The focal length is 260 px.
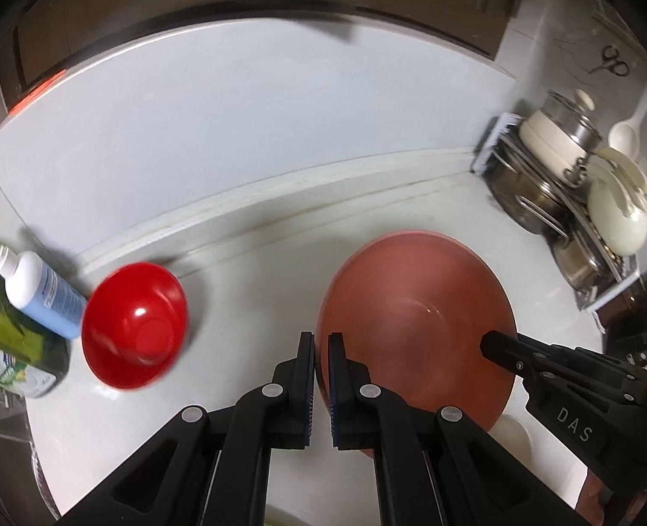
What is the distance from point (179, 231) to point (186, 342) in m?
0.12

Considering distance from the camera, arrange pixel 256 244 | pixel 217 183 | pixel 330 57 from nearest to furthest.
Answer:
1. pixel 330 57
2. pixel 217 183
3. pixel 256 244

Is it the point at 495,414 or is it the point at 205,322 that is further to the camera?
the point at 205,322

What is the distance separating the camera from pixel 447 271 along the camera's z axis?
143 millimetres

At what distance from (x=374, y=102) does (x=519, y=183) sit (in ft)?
1.07

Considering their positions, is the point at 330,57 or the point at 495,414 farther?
the point at 330,57

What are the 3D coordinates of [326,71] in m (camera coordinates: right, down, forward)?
(0.003, -0.187, 0.206)

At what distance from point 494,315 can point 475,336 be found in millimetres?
18

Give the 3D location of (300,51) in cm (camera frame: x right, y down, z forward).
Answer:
(-2.0, -18.9, 17.8)

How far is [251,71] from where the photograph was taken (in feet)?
0.57

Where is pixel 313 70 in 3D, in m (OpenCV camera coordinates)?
(-0.009, -0.183, 0.200)

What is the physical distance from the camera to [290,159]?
283mm

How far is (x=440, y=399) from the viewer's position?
0.14 metres

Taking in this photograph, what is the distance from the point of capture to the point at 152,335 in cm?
21.7

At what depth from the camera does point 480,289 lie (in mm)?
134

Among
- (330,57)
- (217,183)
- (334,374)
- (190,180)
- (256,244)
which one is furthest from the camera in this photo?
(256,244)

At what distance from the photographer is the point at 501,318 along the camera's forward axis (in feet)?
0.41

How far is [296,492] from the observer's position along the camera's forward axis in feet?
0.55

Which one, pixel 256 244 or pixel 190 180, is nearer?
pixel 190 180

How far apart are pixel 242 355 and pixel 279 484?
0.13 metres

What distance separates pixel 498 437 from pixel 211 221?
422mm

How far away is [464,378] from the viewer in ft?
0.44

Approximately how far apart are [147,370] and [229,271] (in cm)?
14.4
